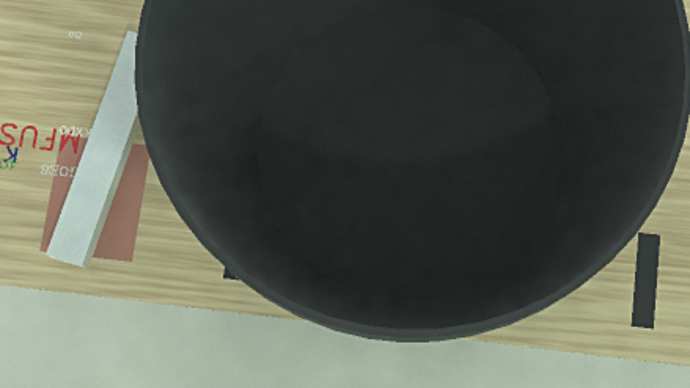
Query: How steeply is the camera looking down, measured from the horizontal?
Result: 77 degrees
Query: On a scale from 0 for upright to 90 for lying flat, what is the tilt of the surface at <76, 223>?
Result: 90 degrees
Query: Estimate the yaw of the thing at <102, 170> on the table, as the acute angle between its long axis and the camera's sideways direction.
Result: 73 degrees
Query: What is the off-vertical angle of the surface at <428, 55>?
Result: 90 degrees
